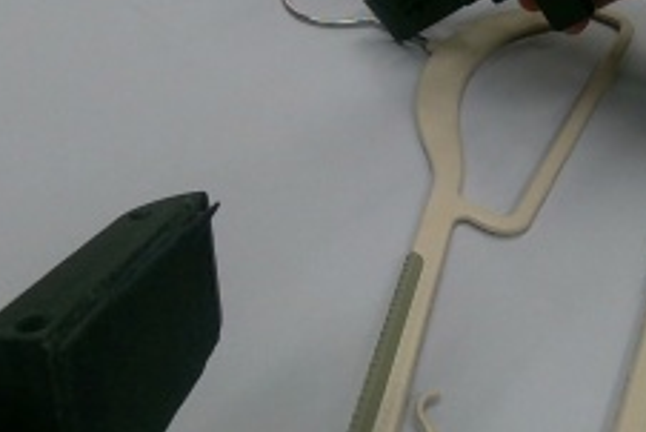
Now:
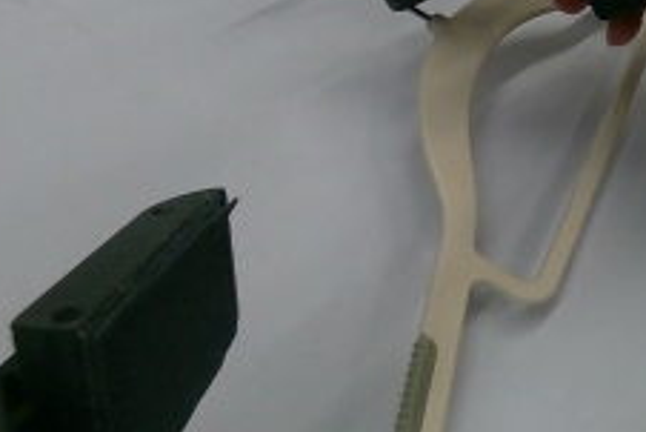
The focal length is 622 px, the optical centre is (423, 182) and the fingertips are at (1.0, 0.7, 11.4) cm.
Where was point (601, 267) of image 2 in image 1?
[575, 203]
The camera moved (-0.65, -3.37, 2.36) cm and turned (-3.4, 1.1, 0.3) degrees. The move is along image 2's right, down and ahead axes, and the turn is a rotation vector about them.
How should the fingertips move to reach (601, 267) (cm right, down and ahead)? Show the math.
Same point in image 1: (575, 203)
Lens distortion: small
With the camera's turn undone = (575, 203) rotated by (3.4, -1.1, -0.3) degrees = (562, 165)
Shift in y = 165 − 267 = -102 px
Pixels from centre = 165 − 182 = -17 px
Depth = (focal length × move down − pixels from centre × move ahead) / shift = (622 × (-3.37) − (-17) × 2.36) / (-102) = (-2096.14 − (-40.12)) / (-102) = -2056.02 / (-102) = 20.2 cm
Right of the camera = (x − centre x) × depth / focal length = (601 − 423) × 20.2 / 622 = 5.8 cm
Down from the camera = (y − centre y) × depth / focal length = (267 − 182) × 20.2 / 622 = 2.8 cm
Offset = (right, down, depth) − fingertips = (5.8, 2.8, 20.2) − (1.0, 0.7, 11.4) = (4.8, 2.1, 8.8) cm
Between the fingers? no
